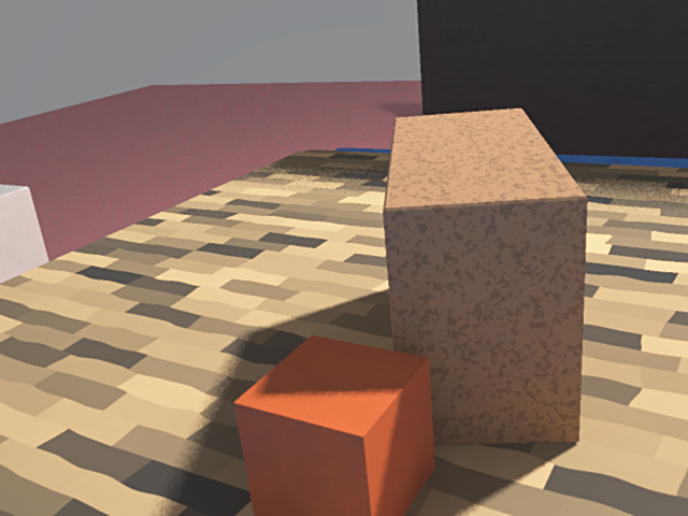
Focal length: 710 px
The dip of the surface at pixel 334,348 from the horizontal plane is 0°.
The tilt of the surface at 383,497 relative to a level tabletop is 90°.
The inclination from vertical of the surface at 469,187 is 90°.
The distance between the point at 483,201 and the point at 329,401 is 6.8 cm.
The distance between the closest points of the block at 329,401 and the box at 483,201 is 0.5 cm.
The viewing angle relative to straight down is 68°.
